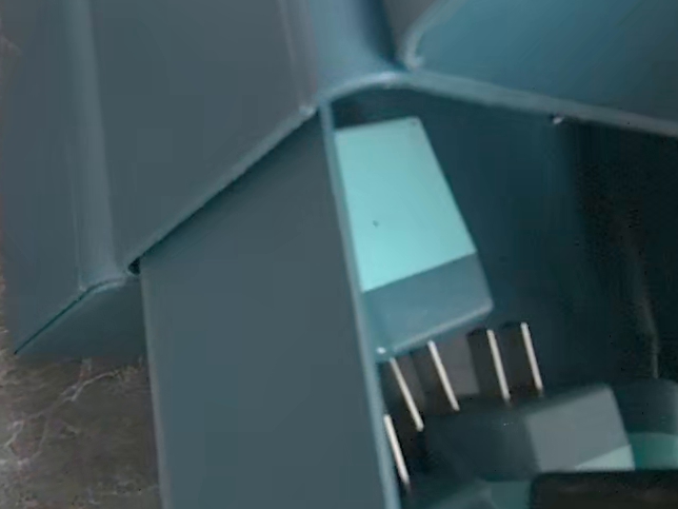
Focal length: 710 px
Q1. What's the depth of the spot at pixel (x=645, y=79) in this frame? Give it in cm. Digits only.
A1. 10.8

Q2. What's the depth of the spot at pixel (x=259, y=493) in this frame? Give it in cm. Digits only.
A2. 10.8

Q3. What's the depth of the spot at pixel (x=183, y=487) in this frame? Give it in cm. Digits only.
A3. 12.4

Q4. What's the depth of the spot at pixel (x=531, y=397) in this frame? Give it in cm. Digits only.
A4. 17.5

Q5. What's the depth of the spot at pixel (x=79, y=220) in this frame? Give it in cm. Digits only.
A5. 14.4

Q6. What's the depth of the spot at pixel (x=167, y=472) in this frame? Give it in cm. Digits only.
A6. 12.9

